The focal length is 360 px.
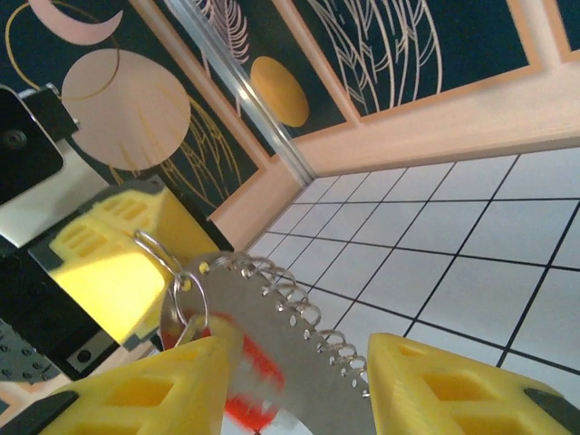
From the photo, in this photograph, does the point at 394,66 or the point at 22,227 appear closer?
the point at 22,227

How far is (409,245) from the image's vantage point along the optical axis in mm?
505

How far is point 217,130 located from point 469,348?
2.342 feet

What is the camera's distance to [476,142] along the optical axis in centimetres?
57.5

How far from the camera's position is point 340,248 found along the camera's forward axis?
606 mm

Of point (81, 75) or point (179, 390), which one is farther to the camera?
point (81, 75)

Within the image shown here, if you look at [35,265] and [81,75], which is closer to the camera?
[35,265]

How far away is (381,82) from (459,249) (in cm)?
33.0

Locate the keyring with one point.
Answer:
(186, 290)

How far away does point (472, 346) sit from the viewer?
33.5cm

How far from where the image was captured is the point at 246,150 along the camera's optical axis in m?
0.901

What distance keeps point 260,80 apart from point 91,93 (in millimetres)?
361

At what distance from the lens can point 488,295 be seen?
1.202 feet

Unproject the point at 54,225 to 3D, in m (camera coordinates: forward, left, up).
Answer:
(0.163, 0.108, -0.002)

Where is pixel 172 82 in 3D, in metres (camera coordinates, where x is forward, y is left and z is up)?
(0.804, 0.264, 0.312)

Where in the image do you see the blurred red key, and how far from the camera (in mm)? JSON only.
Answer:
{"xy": [249, 399], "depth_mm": 118}

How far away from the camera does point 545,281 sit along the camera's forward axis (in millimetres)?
340

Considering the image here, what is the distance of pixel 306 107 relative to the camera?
2.616ft

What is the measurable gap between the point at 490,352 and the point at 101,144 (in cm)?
75.8
